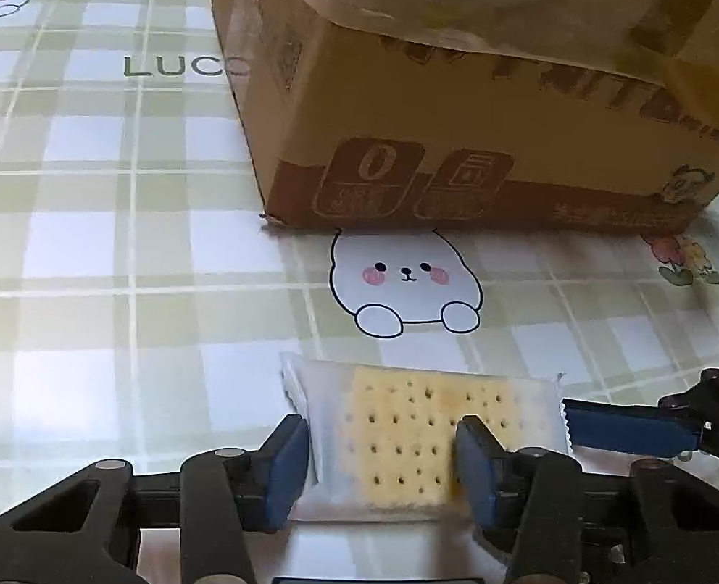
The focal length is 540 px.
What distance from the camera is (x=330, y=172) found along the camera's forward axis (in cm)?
19.7

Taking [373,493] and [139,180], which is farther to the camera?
[139,180]

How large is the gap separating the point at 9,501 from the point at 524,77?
0.721ft

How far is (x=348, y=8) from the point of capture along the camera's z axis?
137 millimetres

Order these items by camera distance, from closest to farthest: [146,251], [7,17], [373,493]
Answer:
1. [373,493]
2. [146,251]
3. [7,17]

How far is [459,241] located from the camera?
257 mm

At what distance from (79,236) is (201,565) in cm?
16.7

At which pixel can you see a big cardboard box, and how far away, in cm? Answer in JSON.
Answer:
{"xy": [507, 28], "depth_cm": 15.4}

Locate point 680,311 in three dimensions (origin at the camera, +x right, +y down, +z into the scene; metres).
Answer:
(0.193, 0.011, 0.290)

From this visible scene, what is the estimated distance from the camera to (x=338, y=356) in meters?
0.202

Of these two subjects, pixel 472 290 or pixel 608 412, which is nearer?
pixel 608 412

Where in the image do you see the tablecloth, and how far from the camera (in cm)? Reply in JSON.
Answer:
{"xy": [27, 261], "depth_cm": 18.0}

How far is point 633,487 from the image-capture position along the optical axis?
0.275ft

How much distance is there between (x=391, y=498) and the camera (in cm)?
15.0

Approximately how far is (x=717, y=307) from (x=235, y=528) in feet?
1.170

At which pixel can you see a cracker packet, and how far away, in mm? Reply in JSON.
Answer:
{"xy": [417, 436], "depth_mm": 159}

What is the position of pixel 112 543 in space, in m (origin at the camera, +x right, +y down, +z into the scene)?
(-0.038, 0.038, 0.071)

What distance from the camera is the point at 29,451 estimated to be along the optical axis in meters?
0.145

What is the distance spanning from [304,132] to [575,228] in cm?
17.6

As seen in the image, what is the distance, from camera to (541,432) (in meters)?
0.171
